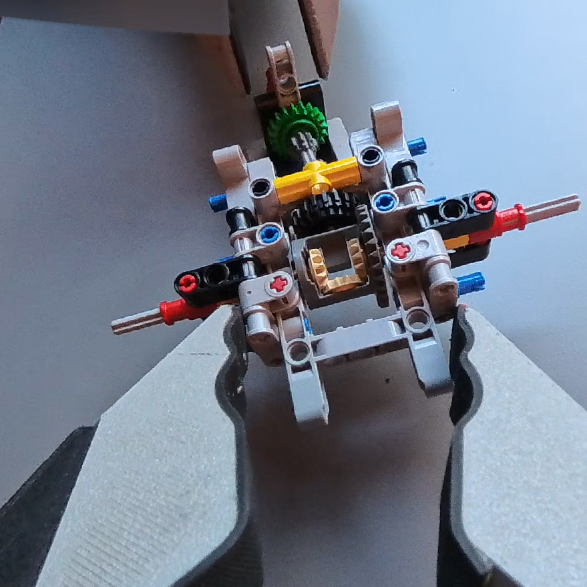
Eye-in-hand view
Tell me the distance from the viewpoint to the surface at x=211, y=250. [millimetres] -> 220 millimetres.
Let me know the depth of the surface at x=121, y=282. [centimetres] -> Maybe 22.5 centimetres.
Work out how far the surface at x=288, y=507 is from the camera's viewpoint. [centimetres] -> I'd estimate 15.9 centimetres.
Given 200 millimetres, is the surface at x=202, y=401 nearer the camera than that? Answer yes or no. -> yes
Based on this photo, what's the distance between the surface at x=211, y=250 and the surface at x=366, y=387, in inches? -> 3.4 inches or so.
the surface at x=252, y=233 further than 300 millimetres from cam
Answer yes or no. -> no
